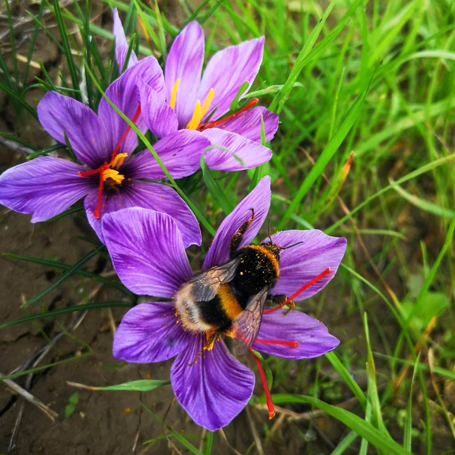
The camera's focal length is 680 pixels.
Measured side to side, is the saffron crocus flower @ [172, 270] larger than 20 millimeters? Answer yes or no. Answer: Yes
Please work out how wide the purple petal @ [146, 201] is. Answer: About 16 millimeters
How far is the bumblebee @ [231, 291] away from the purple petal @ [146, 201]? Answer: About 27 millimeters
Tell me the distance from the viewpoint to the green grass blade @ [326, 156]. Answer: About 161 millimeters
